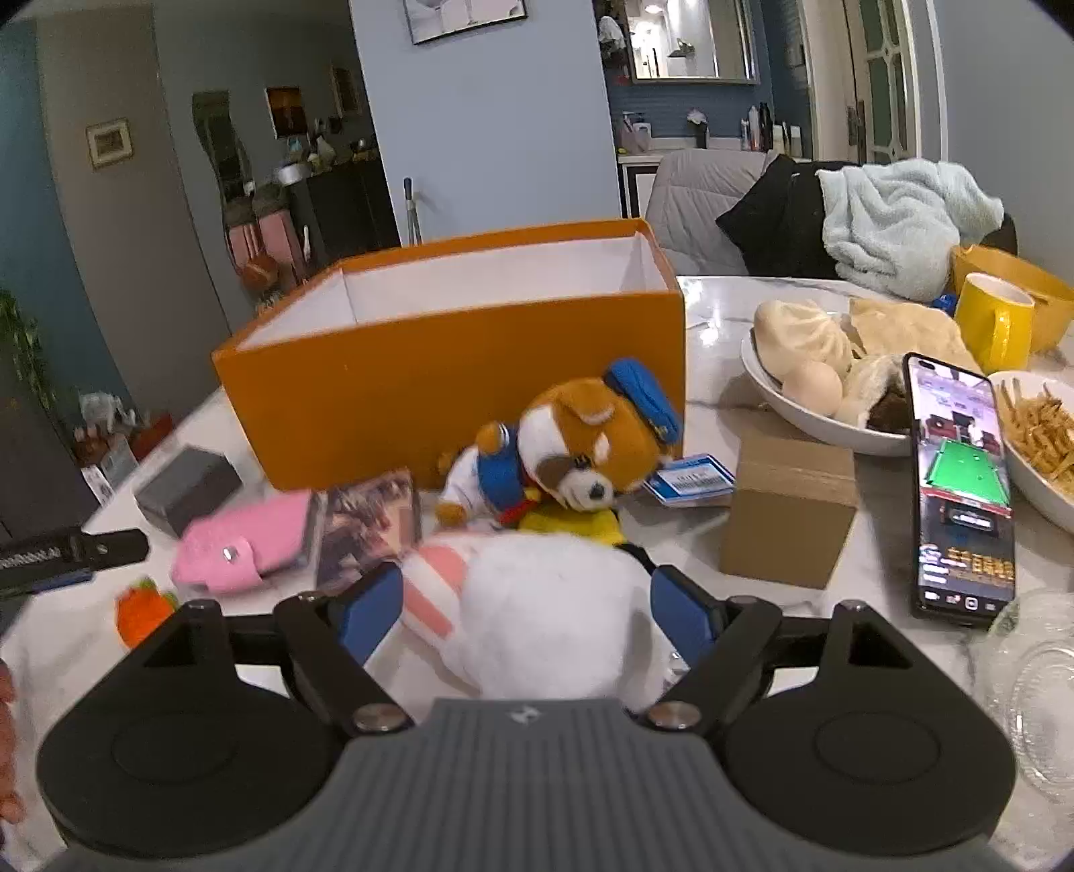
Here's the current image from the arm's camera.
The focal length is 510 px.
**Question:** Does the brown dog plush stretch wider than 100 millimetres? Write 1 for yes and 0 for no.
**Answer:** 0

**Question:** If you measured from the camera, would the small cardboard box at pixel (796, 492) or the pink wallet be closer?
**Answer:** The small cardboard box, by the look of it.

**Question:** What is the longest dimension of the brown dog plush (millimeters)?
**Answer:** close to 125 millimetres

